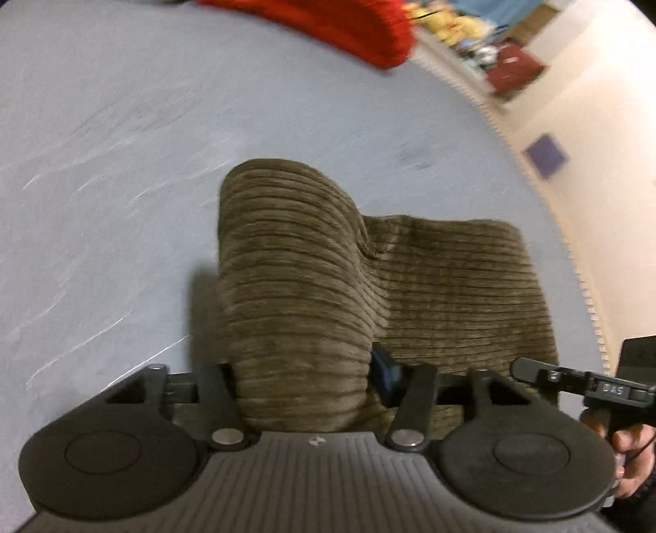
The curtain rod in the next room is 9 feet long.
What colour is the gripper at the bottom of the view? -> Black and dark grey
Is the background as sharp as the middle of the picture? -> No, the things in the top right corner look blurrier than the middle.
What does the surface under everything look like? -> It is a broad, smooth blue-grey surface with some light creases or streaks.
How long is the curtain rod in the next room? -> 9 feet
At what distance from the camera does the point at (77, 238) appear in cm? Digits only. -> 17.2
